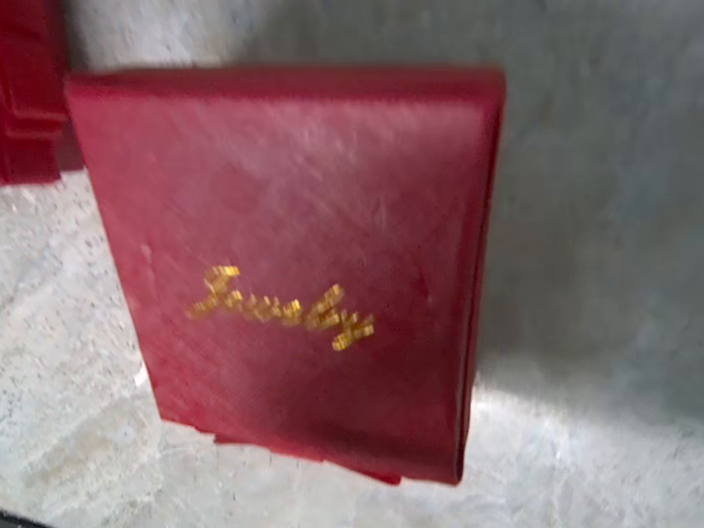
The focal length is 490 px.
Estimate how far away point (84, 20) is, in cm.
14.8
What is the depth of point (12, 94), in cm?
12.8
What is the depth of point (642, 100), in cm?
11.5
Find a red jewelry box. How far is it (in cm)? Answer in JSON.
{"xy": [292, 192], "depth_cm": 9.2}
